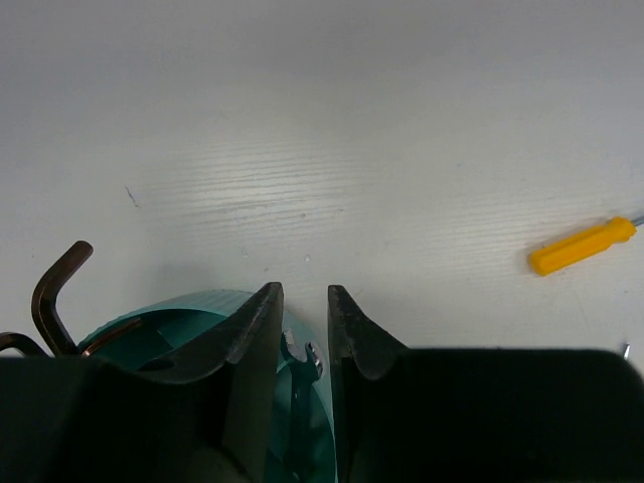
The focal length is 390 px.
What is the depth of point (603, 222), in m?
0.262
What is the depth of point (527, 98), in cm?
26.3
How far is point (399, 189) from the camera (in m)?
0.268
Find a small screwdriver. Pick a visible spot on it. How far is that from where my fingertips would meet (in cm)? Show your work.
Where the fingertips would meet: pixel (303, 292), depth ≈ 14.9 cm
Small screwdriver: pixel (594, 240), depth ≈ 24.8 cm
Forward = object depth − fingertip depth = 24.8 − 14.9 = 9.9 cm
Right of the fingertips ≈ 18.2 cm
Down from the fingertips ≈ -2.1 cm
Straight-line distance = √(forward² + right² + down²) = √(9.9² + 18.2² + (-2.1)²) = 20.8 cm
